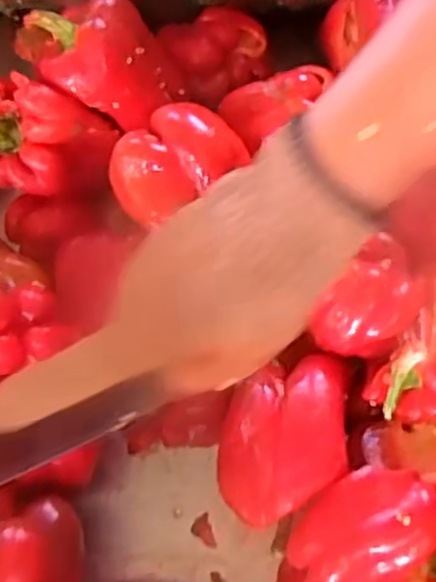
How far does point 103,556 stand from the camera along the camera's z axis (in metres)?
0.55

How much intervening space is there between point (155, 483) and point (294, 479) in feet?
0.49

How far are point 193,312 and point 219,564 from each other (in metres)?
0.31

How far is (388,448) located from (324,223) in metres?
0.25

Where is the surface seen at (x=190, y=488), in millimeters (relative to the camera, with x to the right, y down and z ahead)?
(-18, 143, 554)

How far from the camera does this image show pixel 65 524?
47.2cm

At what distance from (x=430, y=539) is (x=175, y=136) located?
0.30m

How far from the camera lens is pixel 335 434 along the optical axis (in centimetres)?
45.6

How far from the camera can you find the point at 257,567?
524mm

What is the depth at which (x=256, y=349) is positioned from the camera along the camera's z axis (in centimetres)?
29.3

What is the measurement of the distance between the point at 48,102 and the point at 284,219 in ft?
1.02

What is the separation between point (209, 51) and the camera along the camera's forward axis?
59.5 cm

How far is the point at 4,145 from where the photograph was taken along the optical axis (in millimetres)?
551

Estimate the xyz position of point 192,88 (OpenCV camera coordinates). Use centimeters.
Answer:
(-2.2, -17.9, 60.1)

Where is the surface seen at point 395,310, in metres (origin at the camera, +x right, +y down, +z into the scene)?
(0.121, 0.012, 0.469)

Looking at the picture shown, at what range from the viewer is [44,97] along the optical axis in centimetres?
51.4

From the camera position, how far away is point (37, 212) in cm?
56.2
